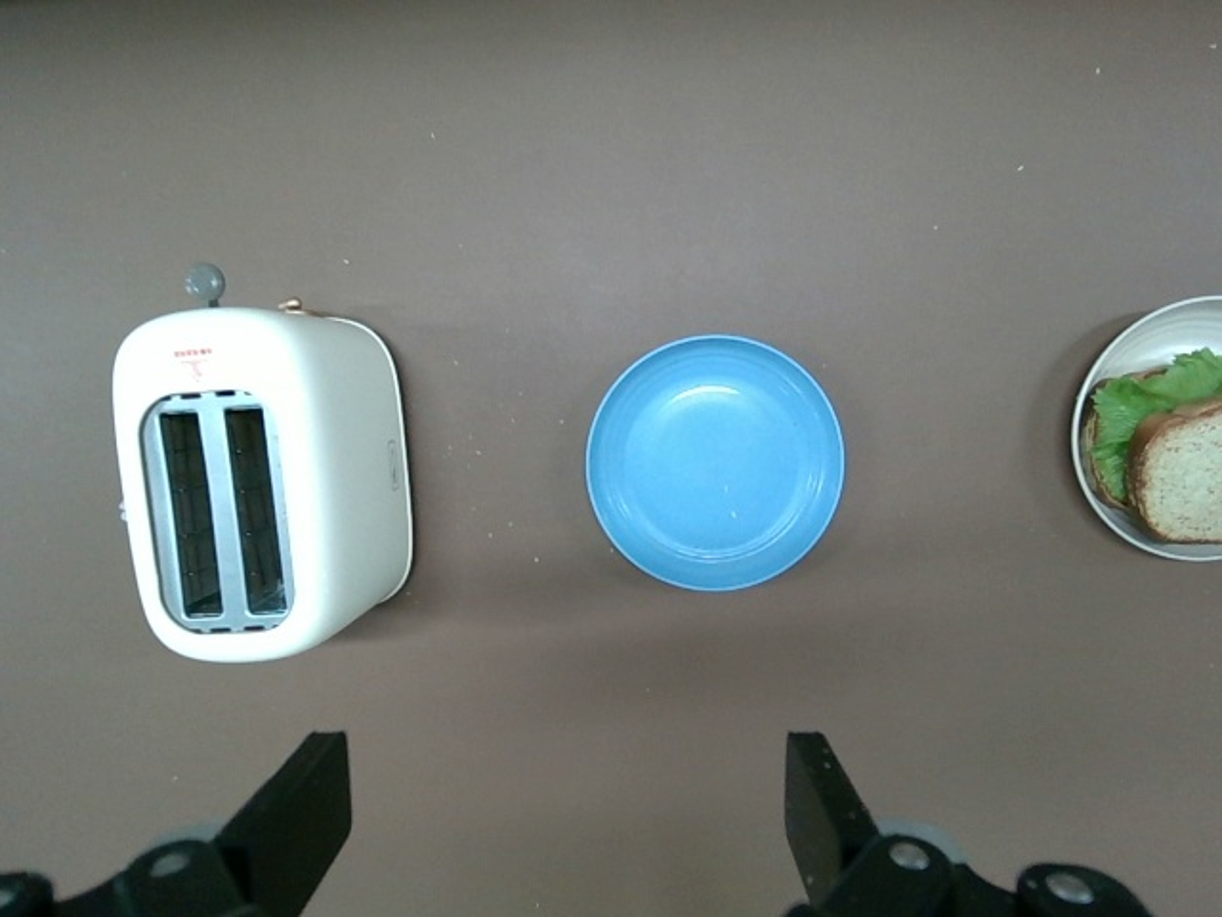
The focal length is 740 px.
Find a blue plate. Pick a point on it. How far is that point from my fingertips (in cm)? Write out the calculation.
Where the fingertips would meet: at (570, 746), depth ≈ 16.4 cm
Blue plate: at (715, 453), depth ≈ 58.8 cm
Forward = object depth − fingertip depth = 58.8 − 16.4 = 42.4 cm
Right of the fingertips ≈ 8.8 cm
Down from the fingertips ≈ -7.2 cm
Straight-line distance = √(forward² + right² + down²) = √(42.4² + 8.8² + (-7.2)²) = 43.9 cm
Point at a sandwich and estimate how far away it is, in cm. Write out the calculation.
Position in the image: (1152, 425)
Edge pixels: (1151, 371), (1151, 533)
Size in pixels = 533 − 371 = 162 px
Physical size ≈ 11.9 cm
Depth = focal length × physical size / size in pixels = 740 × 11.9 / 162 = 54.4 cm
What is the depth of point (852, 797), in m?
0.122
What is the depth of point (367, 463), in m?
0.520
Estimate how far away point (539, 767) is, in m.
0.630
